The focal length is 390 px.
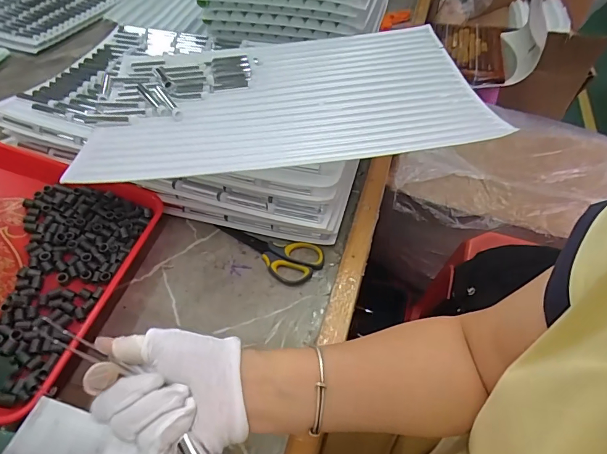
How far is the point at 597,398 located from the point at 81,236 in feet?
1.730

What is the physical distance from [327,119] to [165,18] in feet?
3.976

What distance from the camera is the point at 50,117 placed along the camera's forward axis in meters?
0.538

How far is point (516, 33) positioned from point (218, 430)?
1548mm

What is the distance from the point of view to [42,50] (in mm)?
879

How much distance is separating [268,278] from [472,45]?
3.846ft

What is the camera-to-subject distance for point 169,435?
0.252 metres

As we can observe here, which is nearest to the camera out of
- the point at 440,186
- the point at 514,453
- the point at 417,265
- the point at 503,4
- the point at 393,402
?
the point at 514,453

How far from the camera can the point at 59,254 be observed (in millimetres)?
477

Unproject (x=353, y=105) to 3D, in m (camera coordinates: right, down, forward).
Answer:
(0.066, -0.163, 0.524)

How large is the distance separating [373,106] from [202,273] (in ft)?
1.021

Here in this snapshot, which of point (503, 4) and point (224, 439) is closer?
point (224, 439)

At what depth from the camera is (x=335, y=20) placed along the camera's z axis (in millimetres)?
695

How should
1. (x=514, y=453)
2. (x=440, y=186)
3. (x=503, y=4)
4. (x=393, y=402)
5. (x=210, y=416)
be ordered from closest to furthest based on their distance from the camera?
(x=514, y=453), (x=210, y=416), (x=393, y=402), (x=440, y=186), (x=503, y=4)

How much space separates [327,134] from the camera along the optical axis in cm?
47.9

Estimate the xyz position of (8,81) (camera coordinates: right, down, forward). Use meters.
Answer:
(-0.604, -0.298, 0.804)

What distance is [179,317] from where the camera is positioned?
456mm

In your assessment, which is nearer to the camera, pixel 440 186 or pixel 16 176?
pixel 16 176

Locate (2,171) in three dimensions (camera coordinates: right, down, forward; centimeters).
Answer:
(-41.3, -7.6, 54.0)

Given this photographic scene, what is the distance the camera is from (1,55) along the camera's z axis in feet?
2.814

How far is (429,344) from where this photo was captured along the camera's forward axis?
32.6 cm

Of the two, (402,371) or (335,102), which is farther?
(335,102)

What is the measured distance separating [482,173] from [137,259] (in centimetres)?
74.7
